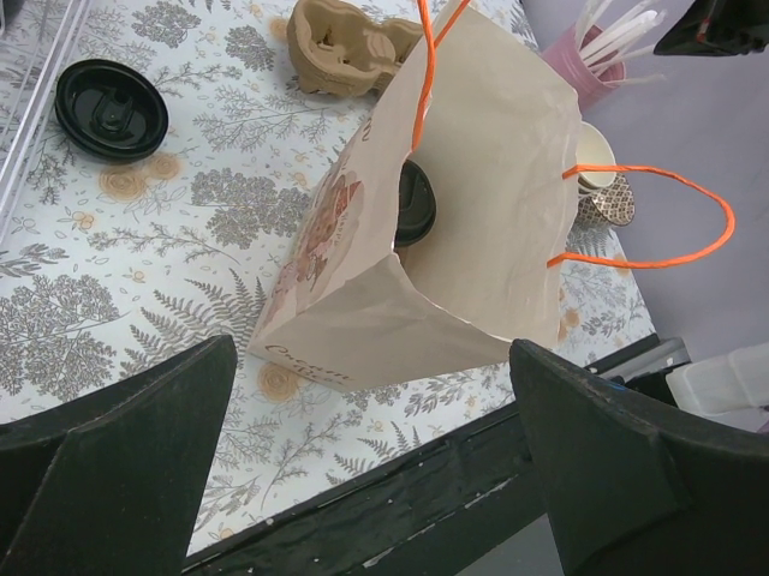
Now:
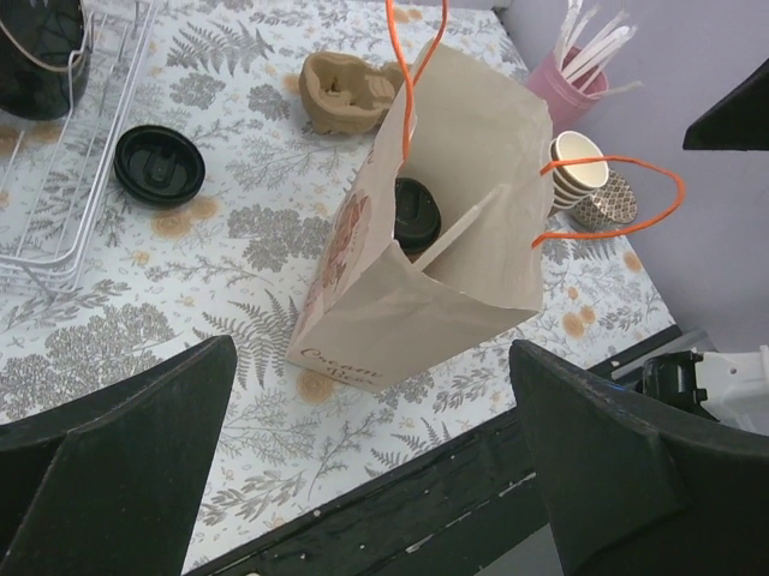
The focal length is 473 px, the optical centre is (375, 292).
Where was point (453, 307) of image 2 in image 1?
[452, 333]
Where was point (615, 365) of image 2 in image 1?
[594, 372]
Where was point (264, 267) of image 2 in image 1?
[231, 241]
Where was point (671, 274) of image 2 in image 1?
[657, 280]
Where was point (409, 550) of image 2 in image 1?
[366, 564]
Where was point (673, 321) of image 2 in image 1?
[653, 329]
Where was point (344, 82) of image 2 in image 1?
[338, 34]
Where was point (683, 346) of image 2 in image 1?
[660, 356]
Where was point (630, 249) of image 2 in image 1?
[620, 250]
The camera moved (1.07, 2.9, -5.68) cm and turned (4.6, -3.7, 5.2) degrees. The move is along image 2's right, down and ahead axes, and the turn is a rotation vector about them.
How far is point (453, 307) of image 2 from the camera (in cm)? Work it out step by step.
Match in image 1: (452, 333)
Lens distortion: small
Without the rotation = (452, 333) rotated by (-4.6, 3.7, -5.2) degrees = (490, 364)
Parallax in y = 364 - 307 = 57 px
Pixels from centre = 364 - 292 = 72 px
Depth = (focal length · move down - pixels from centre · move ahead) / parallax = (473 · 2.9 - 72 · (-5.68)) / 57 = (1371.7 - (-408.96)) / 57 = 1780.66 / 57 = 31.2 cm
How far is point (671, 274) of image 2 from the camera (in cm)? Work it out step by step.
Match in image 1: (657, 280)
Lens distortion: small
Without the rotation = (657, 280) rotated by (-4.6, 3.7, -5.2) degrees = (699, 290)
Parallax in x = 699 - 671 = 28 px
Pixels from centre = 699 - 375 = 324 px
Depth = (focal length · move right - pixels from centre · move ahead) / parallax = (473 · 1.07 - 324 · (-5.68)) / 28 = (506.11 - (-1840.32)) / 28 = 2346.43 / 28 = 83.8 cm
